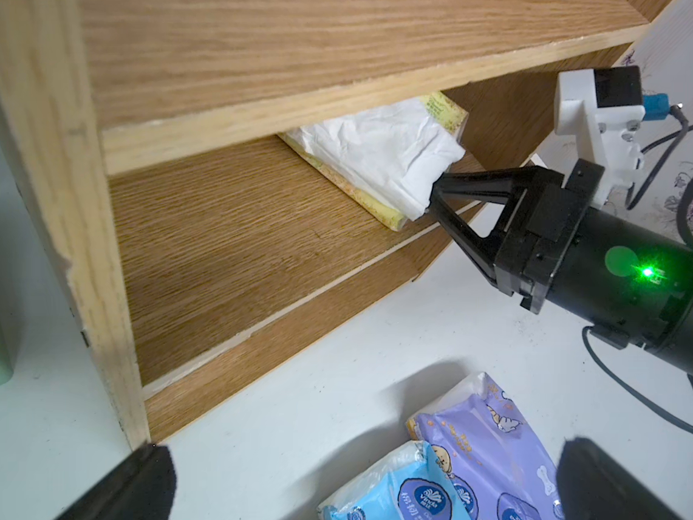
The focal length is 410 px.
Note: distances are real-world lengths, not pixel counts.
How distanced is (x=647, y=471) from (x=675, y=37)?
0.585m

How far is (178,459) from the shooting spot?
338mm

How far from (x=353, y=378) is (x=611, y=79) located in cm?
31.9

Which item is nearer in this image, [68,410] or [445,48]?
[445,48]

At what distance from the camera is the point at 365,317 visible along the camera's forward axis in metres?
0.449

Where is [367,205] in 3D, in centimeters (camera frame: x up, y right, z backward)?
(3.7, 1.6, -28.3)

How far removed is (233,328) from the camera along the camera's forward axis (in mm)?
220

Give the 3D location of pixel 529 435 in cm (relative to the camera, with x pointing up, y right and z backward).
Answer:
(-15.2, 17.2, -38.3)

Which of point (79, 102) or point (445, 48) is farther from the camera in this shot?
point (445, 48)

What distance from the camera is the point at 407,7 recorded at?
0.429 ft

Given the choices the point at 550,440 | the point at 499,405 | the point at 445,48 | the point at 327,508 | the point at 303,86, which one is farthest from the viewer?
the point at 550,440

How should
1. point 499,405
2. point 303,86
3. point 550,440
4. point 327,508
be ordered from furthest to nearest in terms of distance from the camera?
1. point 550,440
2. point 499,405
3. point 327,508
4. point 303,86

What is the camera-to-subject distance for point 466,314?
0.496 meters

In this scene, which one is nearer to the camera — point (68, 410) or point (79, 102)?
point (79, 102)

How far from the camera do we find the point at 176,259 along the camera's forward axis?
0.746ft

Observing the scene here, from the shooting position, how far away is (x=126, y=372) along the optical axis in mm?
159

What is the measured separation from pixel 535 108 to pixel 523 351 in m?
0.303

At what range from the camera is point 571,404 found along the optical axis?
19.16 inches

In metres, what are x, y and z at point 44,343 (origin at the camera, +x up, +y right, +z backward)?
(-0.061, -0.239, -0.344)

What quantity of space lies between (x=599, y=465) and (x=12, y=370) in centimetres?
39.1

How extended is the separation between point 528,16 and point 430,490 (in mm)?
328

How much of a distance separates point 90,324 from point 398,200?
18.7 cm

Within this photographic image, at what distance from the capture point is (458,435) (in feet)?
1.186
